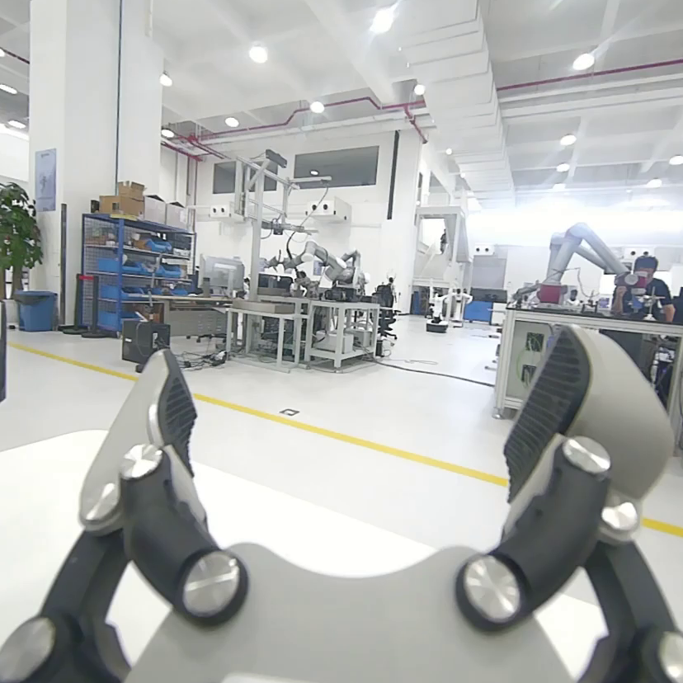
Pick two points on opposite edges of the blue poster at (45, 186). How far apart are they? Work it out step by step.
Actual size ≈ 71.3 cm
Edges: (45, 149), (45, 211)
Size in pixels = 211 - 149 = 62 px
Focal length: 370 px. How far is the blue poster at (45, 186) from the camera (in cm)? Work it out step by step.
Depth = focal length · actual size / size in pixels = 370 · 71.3 / 62 = 425.5 cm
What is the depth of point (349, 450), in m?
2.254
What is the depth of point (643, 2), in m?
3.867
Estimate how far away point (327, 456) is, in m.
2.150
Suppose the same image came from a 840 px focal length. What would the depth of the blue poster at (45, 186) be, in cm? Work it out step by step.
Depth = focal length · actual size / size in pixels = 840 · 71.3 / 62 = 966.0 cm
